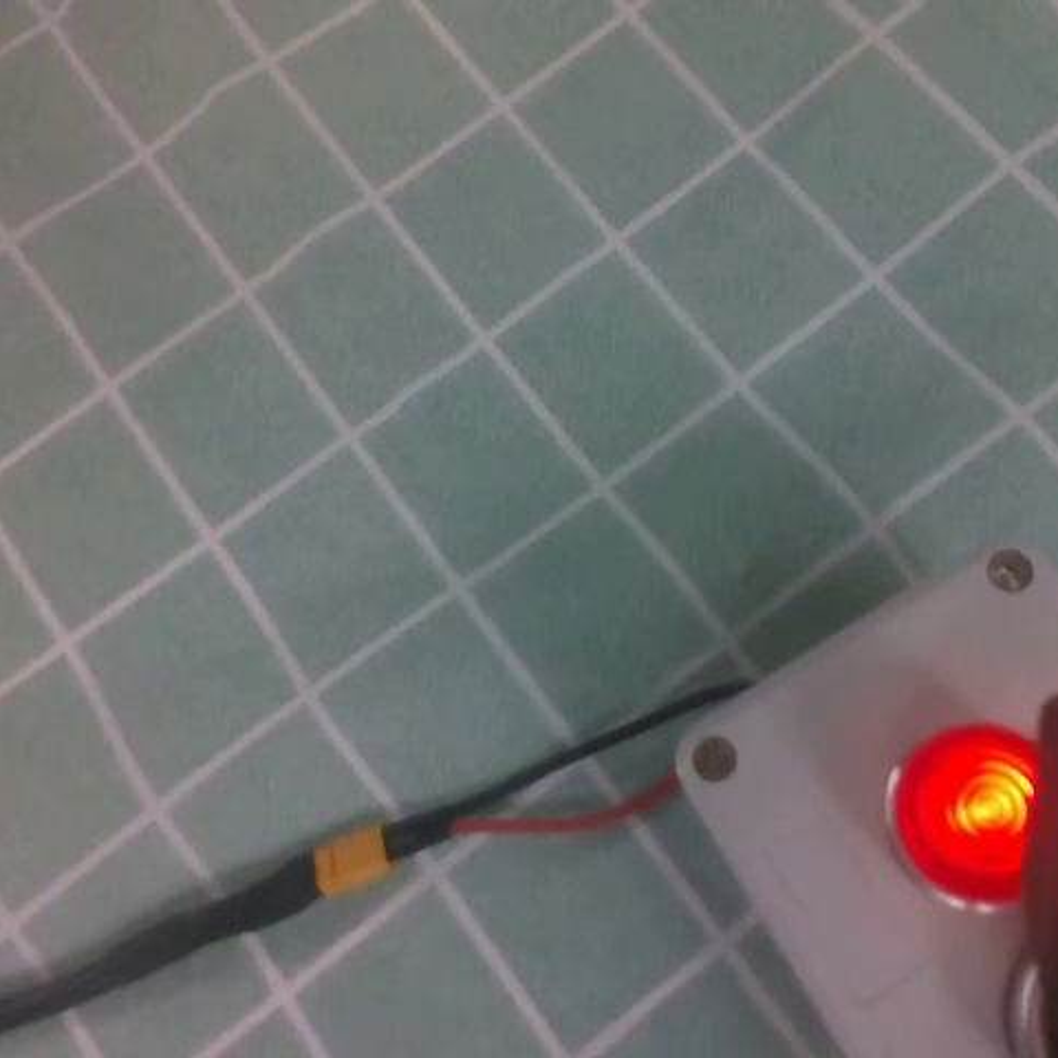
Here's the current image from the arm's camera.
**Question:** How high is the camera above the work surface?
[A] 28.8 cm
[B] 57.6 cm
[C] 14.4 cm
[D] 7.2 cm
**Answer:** [A]

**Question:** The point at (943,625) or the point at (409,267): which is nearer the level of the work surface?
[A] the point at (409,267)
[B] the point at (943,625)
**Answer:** [A]

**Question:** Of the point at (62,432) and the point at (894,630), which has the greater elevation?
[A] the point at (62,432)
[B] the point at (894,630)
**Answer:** [B]

